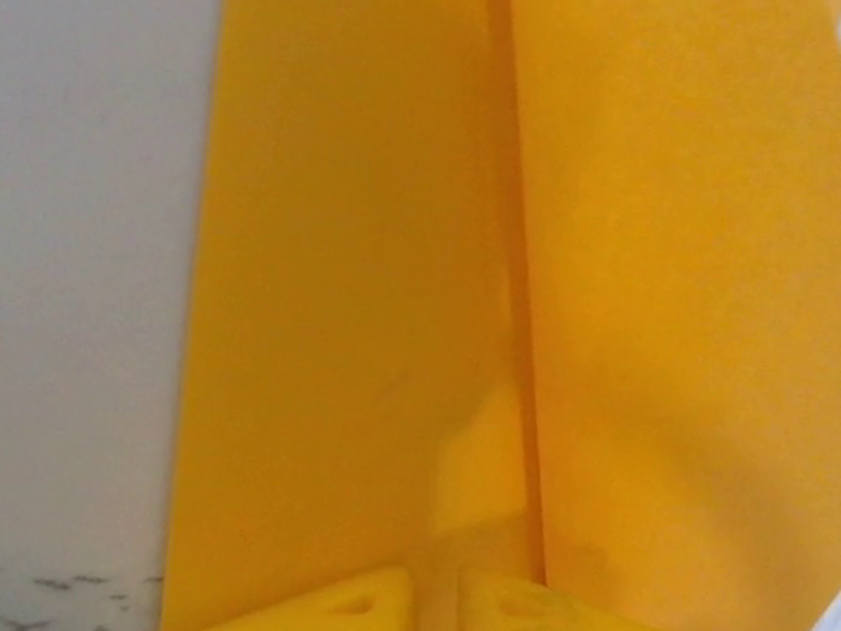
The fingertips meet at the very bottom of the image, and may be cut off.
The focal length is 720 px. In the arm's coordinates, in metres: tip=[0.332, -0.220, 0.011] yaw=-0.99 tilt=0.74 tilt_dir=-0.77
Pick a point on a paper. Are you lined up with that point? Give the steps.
Paper: at (377, 309)
Spot straight below the gripper: (436, 603)
Offset right in the image ≈ -0.009 m
Offset up in the image ≈ 0.042 m
Image right, in the arm's axes = (cos(yaw), sin(yaw)) = (cos(-0.99), sin(-0.99)) = (0.549, -0.836)
Image up, in the arm's axes = (-sin(yaw), cos(yaw)) = (0.836, 0.549)
Move = offset right · image right + offset up · image up = -0.009 · (0.549, -0.836) + 0.042 · (0.836, 0.549) = (0.030, 0.031) m
Target = tip + move = (0.332, -0.220) + (0.030, 0.031) = (0.362, -0.189) m
Distance to move = √(0.030² + 0.031²) = 0.043 m
Lined up (within 0.02 m)? 0.043 ≥ 0.02, so no
